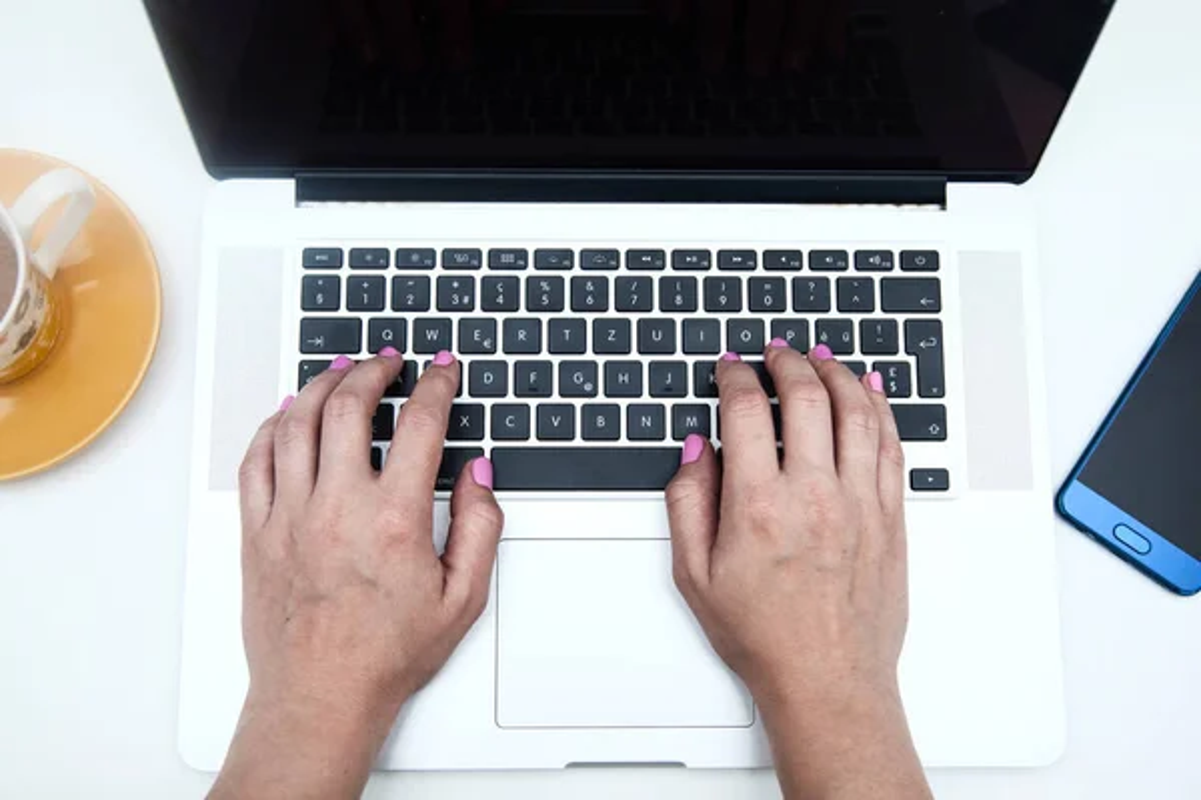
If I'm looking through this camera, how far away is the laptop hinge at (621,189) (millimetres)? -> The camera is 646 mm from the laptop hinge at (621,189).
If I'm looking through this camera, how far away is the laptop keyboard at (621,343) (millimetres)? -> The camera is 634 mm from the laptop keyboard at (621,343).
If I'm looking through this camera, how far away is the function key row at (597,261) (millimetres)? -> The camera is 641 mm from the function key row at (597,261).
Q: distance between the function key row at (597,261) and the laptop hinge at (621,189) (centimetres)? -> 3.3 cm
